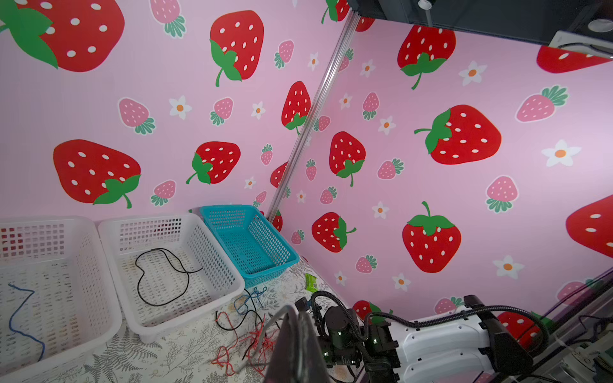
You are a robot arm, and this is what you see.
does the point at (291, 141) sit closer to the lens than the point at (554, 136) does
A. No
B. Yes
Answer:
A
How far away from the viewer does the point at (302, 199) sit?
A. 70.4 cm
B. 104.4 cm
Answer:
B
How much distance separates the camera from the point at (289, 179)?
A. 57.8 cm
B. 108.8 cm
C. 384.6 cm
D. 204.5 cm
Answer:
B
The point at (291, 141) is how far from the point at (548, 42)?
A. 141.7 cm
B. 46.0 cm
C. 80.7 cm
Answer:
C
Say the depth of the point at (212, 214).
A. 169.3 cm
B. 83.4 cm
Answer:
B
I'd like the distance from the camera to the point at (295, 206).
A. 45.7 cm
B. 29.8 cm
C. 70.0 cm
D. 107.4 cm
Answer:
D
